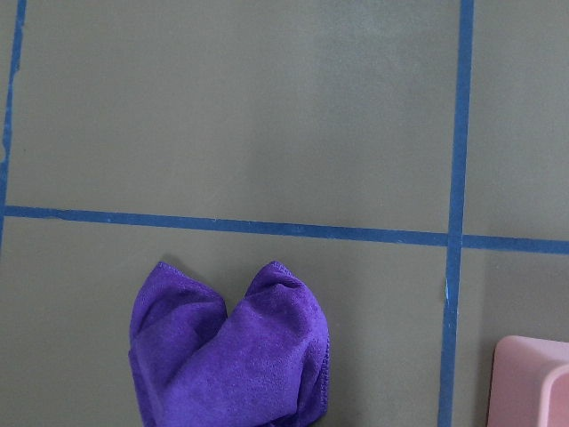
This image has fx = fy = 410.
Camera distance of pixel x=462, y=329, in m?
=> 0.312
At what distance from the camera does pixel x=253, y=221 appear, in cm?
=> 34.4
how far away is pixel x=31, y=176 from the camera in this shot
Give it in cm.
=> 38.2
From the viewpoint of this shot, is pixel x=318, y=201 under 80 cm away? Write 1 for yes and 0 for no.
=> 1
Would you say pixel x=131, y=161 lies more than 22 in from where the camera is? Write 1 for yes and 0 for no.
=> 0
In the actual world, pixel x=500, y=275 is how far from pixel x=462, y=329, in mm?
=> 50
